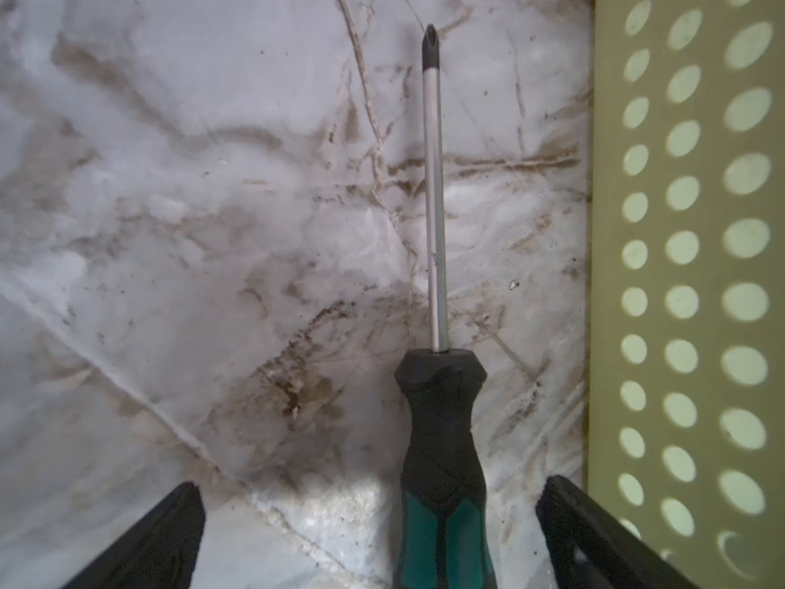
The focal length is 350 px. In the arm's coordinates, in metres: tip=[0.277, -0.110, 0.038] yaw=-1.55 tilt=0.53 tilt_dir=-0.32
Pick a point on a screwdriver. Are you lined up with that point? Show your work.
Screwdriver: pixel (444, 567)
Spot straight below the gripper: (350, 458)
Gap right in the image ≈ 0.023 m
Gap up in the image ≈ -0.020 m
Image right, in the arm's axes = (cos(yaw), sin(yaw)) = (cos(-1.55), sin(-1.55)) = (0.021, -1.000)
Image up, in the arm's axes = (-sin(yaw), cos(yaw)) = (1.000, 0.021)
Move = gap right × image right + gap up × image up = 0.023 × (0.021, -1.000) + (-0.020) × (1.000, 0.021) = (-0.020, -0.023) m
New position = tip + move = (0.277, -0.110) + (-0.020, -0.023) = (0.257, -0.133) m
Length of the move = √((-0.020)² + (-0.023)²) = 0.030 m
Lined up (within 0.02 m)? 0.030 ≥ 0.02, so no
